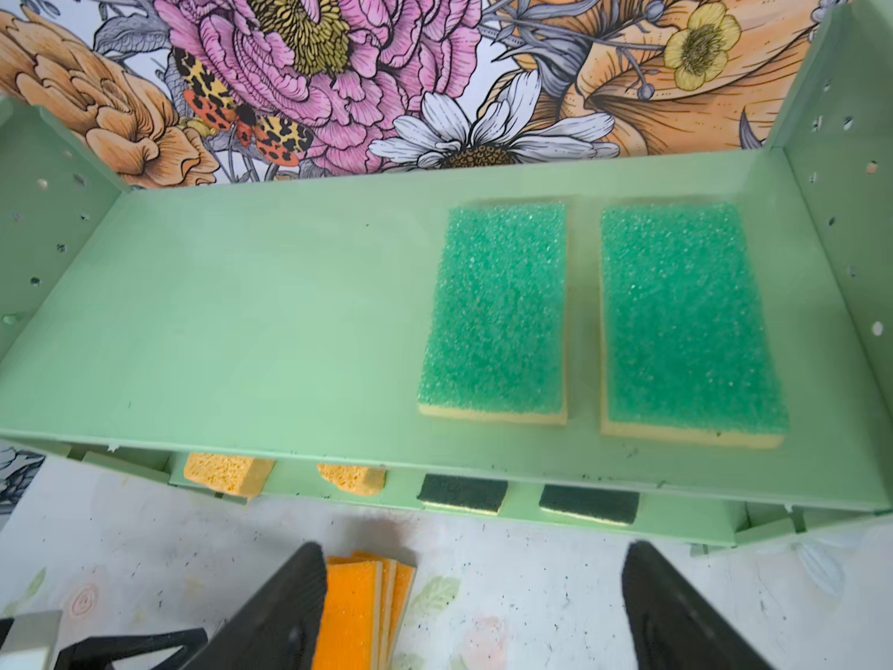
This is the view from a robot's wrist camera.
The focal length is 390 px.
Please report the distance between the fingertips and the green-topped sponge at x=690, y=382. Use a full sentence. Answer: From the end effector fingertips to the green-topped sponge at x=690, y=382 it is 4.6 inches.
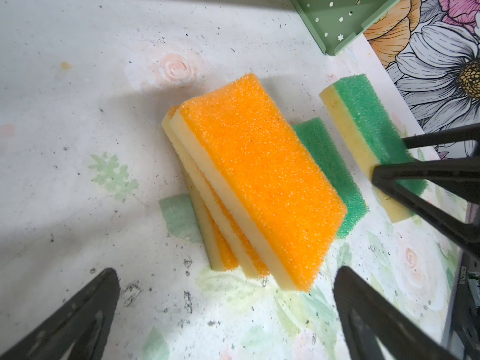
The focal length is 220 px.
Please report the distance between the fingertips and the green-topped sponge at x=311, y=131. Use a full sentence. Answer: From the end effector fingertips to the green-topped sponge at x=311, y=131 it is 7.8 inches.
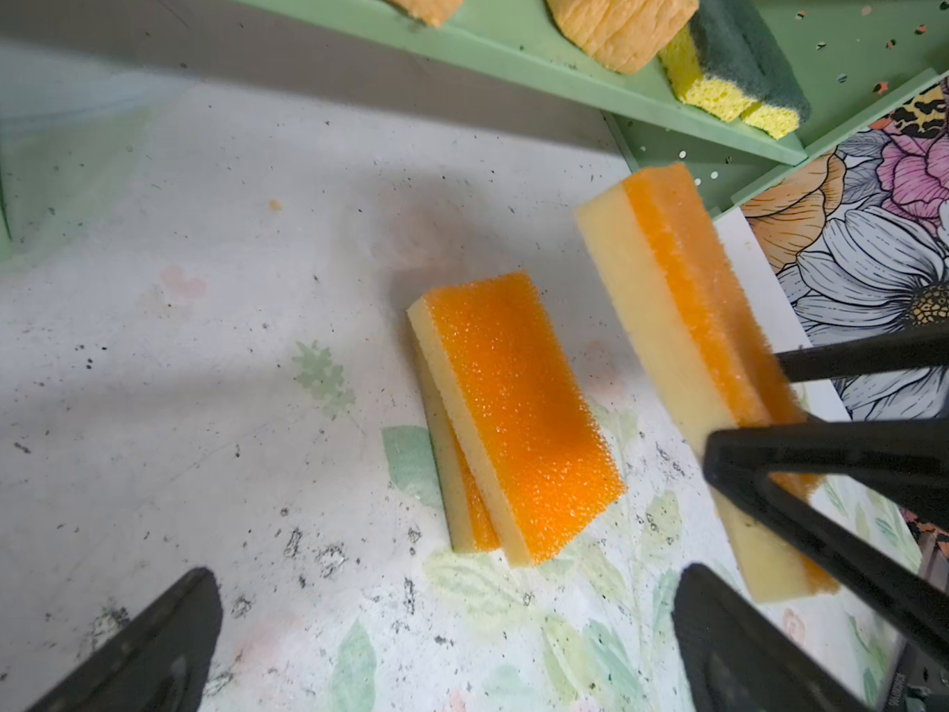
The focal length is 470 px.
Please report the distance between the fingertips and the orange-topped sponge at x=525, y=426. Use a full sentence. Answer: From the end effector fingertips to the orange-topped sponge at x=525, y=426 it is 4.6 inches.
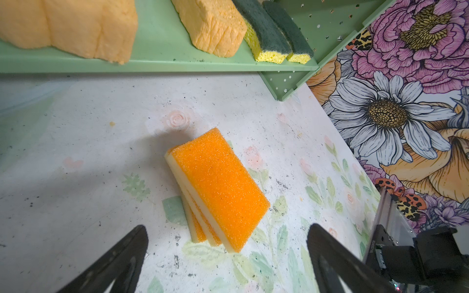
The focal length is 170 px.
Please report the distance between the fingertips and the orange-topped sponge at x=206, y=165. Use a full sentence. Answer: From the end effector fingertips to the orange-topped sponge at x=206, y=165 it is 3.8 inches.
